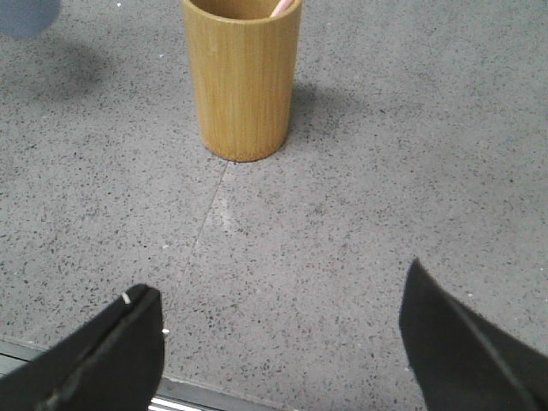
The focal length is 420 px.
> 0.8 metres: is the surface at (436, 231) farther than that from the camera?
No.
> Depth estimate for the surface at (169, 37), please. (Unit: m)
0.462 metres from the camera.
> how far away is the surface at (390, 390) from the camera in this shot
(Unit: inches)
Approximately 10.2 inches.
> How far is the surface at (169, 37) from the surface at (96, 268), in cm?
About 27.6 centimetres, straight-line.
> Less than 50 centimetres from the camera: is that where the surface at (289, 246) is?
Yes.
